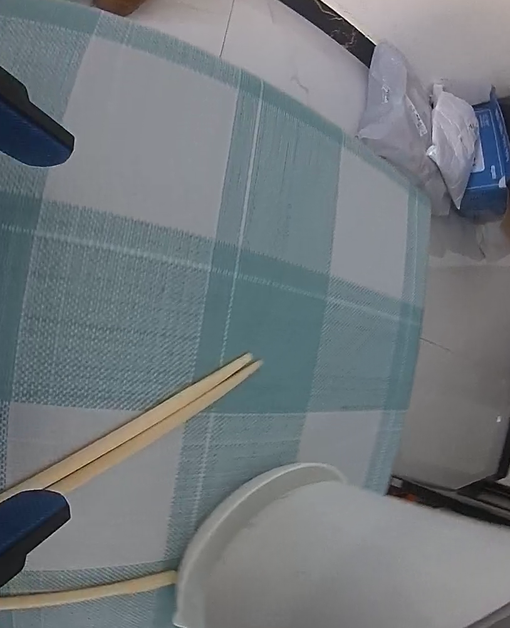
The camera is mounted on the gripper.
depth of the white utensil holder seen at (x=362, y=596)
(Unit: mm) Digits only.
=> 97
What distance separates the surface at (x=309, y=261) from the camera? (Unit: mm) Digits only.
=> 192
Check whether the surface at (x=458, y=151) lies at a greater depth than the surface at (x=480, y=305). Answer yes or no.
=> No.
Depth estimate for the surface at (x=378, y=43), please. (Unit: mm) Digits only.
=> 841
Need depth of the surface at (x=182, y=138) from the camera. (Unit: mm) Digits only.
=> 146
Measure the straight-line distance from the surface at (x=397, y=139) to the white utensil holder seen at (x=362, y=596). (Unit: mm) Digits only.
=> 921
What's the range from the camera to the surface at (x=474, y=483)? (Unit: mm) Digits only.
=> 1626
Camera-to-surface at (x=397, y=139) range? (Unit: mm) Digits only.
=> 808
